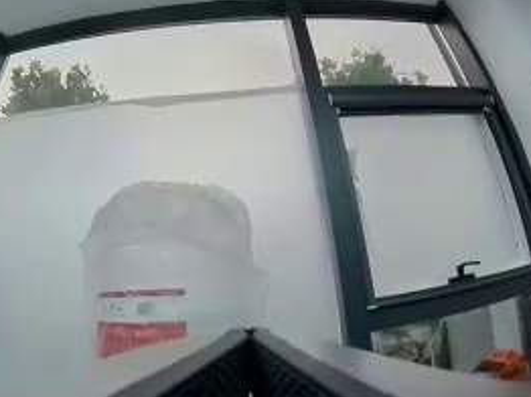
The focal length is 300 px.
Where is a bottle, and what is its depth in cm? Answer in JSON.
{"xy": [173, 268], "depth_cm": 39.6}
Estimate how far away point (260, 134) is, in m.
1.185
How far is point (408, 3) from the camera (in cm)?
143.7
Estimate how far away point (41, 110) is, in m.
1.276
